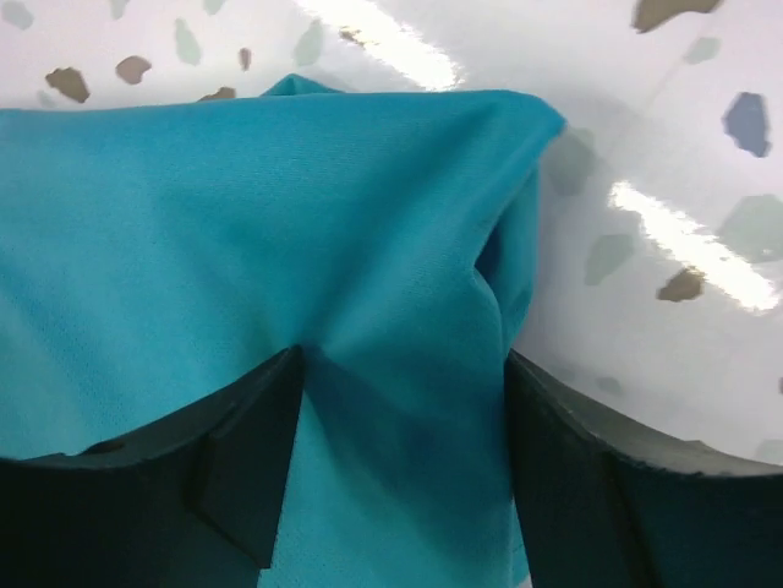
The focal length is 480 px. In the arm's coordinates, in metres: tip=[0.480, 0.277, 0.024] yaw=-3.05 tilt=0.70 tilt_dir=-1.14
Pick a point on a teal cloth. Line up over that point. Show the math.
Teal cloth: pixel (193, 239)
Going straight down, the gripper lands at: (396, 359)
Offset right in the picture ≈ -0.055 m
Offset up in the picture ≈ 0.037 m
Picture right, in the arm's axes = (cos(yaw), sin(yaw)) = (cos(-3.05), sin(-3.05)) = (-0.996, -0.091)
Picture up, in the arm's axes = (-sin(yaw), cos(yaw)) = (0.091, -0.996)
Move = offset right * picture right + offset up * picture up = -0.055 * (-0.996, -0.091) + 0.037 * (0.091, -0.996) = (0.058, -0.032) m
Goal = tip + move = (0.480, 0.277) + (0.058, -0.032) = (0.538, 0.245) m
Length of the move = sqrt(0.058^2 + (-0.032)^2) = 0.066 m
Lined up before moving (within 0.02 m)? 0.066 >= 0.02, so no
